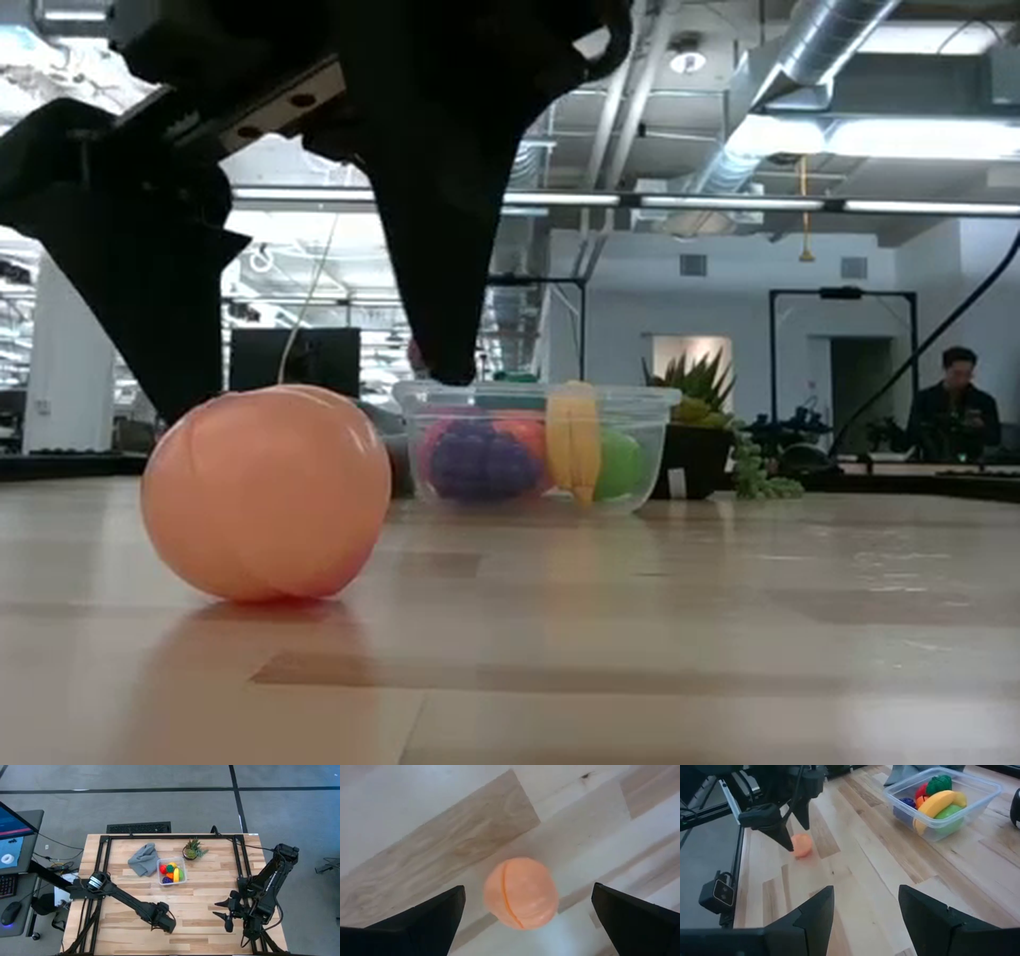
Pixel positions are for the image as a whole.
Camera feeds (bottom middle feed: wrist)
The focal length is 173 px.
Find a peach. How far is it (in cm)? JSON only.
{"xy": [520, 892], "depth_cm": 10.7}
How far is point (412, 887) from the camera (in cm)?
13.7
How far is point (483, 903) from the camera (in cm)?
15.2
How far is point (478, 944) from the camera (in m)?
0.163
